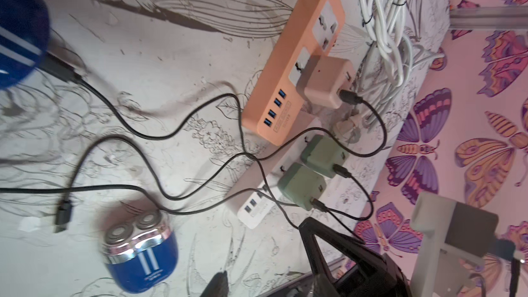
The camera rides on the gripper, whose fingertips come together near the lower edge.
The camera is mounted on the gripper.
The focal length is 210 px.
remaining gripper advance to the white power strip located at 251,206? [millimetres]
Approx. 146 millimetres.
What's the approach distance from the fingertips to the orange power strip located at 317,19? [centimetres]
19.4 centimetres ahead.
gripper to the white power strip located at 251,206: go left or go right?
Left.
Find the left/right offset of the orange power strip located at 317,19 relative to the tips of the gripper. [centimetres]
4.6 centimetres to the right to line up with the orange power strip located at 317,19.
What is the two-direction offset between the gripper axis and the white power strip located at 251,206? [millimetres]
To line the gripper up with the white power strip located at 251,206 in its own frame, it should move 25 millimetres to the left and 69 millimetres down.
